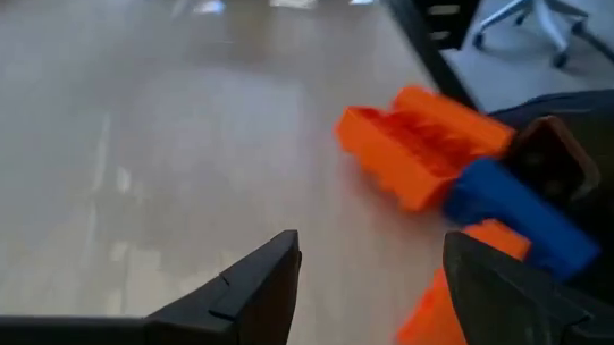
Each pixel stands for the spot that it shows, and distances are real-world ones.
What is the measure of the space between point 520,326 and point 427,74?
0.766ft

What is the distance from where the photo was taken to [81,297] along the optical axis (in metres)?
0.160

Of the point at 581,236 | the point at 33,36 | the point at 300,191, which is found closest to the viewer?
the point at 581,236

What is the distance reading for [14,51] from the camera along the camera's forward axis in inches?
10.57

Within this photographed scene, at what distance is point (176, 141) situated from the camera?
0.720 feet

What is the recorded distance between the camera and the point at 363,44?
28.9 centimetres

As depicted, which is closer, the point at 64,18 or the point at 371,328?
the point at 371,328

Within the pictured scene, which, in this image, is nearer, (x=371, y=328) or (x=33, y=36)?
(x=371, y=328)

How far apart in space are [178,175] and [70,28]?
0.573ft

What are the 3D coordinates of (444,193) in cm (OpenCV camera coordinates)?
(6.7, 1.0, 17.5)

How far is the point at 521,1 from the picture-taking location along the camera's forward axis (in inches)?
76.93

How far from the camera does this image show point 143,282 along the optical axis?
165 mm

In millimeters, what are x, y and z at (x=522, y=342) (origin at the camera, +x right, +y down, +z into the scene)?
(40, 31, 63)

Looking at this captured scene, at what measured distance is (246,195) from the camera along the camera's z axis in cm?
19.6

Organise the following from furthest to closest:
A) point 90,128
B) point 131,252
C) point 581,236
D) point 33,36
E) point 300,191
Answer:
point 33,36, point 90,128, point 300,191, point 131,252, point 581,236

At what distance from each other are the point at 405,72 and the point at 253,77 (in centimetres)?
11.0

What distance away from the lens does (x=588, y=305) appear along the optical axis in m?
0.058

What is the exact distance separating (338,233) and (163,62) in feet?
0.586

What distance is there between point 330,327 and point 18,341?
13.2 centimetres

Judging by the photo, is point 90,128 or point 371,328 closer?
point 371,328

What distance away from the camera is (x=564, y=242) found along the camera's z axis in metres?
0.146

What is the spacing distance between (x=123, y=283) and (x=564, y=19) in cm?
253.3

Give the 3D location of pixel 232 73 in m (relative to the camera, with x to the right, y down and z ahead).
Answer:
(-0.052, -0.069, 0.261)
